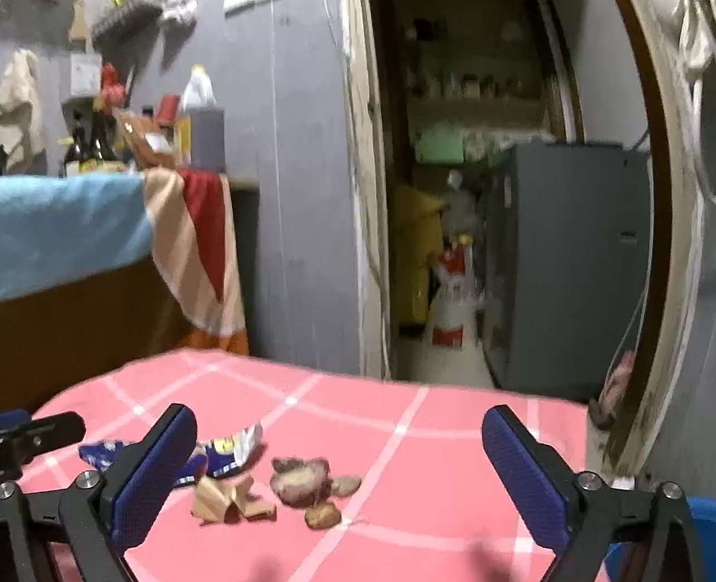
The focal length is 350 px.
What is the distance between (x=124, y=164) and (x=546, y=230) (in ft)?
3.524

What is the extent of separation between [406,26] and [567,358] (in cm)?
192.2

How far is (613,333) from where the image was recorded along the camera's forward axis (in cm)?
89.0

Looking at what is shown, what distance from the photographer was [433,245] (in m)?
1.558

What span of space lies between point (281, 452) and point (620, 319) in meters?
1.114

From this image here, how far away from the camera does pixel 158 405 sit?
26.8 centimetres

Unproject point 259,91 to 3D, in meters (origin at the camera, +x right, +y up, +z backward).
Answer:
(-0.204, 0.436, -0.636)

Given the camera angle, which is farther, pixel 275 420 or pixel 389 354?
pixel 389 354

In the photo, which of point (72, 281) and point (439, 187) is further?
point (439, 187)

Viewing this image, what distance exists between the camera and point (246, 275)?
29.47 inches

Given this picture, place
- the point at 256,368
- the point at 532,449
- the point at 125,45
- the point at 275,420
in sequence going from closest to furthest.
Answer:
1. the point at 532,449
2. the point at 275,420
3. the point at 256,368
4. the point at 125,45

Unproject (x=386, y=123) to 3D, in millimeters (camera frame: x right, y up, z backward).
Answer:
(65, 365, -685)

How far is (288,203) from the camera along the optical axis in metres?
0.684

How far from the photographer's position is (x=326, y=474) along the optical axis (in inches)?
7.53

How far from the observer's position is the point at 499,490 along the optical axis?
17.0 cm

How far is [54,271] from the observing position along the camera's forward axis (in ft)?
0.856

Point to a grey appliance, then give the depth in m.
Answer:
(569, 264), 0.889 m

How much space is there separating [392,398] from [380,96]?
0.599 metres
